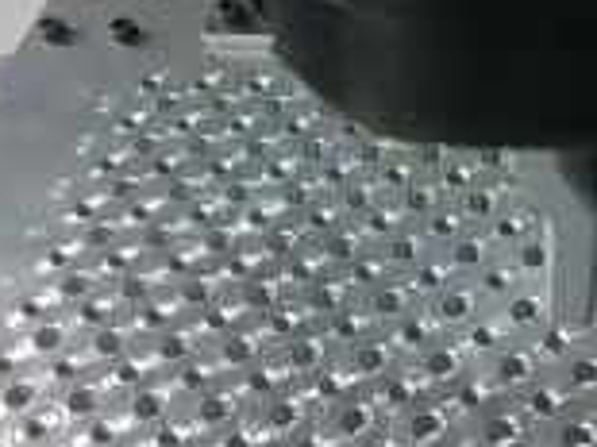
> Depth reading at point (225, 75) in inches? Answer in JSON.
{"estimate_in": 16.7}
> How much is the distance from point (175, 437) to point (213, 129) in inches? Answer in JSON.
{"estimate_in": 4.7}
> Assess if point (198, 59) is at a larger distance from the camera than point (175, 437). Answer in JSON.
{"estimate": true}
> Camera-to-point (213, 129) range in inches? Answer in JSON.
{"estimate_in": 16.0}
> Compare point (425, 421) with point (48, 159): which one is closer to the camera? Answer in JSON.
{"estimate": "point (425, 421)"}
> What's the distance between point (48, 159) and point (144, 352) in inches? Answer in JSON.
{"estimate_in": 3.9}
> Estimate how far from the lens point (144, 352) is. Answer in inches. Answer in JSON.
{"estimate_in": 13.8}
